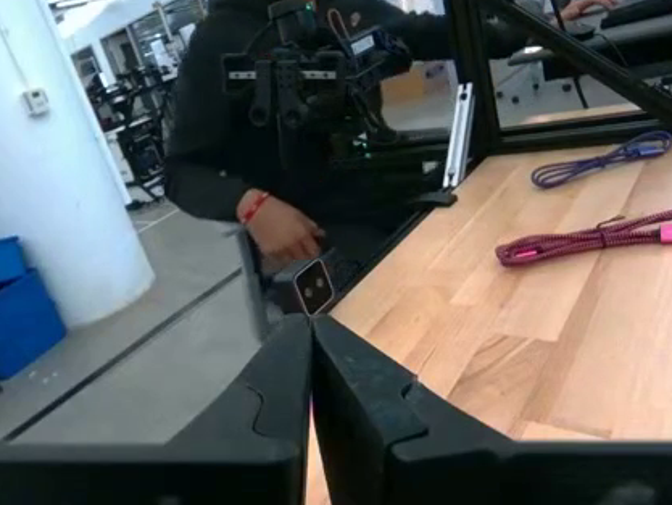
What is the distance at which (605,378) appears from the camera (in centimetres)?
34.3

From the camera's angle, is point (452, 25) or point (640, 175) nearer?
point (640, 175)

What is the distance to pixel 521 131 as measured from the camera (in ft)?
2.608

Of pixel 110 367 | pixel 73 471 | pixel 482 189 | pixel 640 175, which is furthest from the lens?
pixel 110 367

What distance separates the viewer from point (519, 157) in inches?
29.39

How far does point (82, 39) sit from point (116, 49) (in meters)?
0.300

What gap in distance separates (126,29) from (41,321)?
3.121 metres

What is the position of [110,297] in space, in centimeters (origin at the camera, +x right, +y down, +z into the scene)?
(-121.5, 24.4, 268.0)

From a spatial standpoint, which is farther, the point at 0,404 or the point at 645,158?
the point at 0,404

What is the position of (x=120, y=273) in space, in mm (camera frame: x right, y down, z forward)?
(-1171, 115, 2705)

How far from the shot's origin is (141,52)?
4.507 m

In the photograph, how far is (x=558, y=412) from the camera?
32.7 cm

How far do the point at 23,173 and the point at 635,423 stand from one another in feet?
8.491

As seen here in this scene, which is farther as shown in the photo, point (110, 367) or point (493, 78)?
point (110, 367)

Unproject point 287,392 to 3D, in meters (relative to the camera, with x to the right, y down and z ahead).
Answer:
(-0.007, 0.019, 0.070)

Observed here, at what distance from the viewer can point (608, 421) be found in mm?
313

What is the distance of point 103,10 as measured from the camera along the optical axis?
4.383 meters

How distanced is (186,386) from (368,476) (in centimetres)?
198.8

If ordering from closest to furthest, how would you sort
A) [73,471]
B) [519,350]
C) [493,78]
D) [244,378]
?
[73,471] → [244,378] → [519,350] → [493,78]

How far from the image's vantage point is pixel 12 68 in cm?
216.4

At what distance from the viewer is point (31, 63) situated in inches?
88.14

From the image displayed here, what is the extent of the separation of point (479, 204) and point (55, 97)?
2395mm

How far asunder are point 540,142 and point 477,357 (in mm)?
458
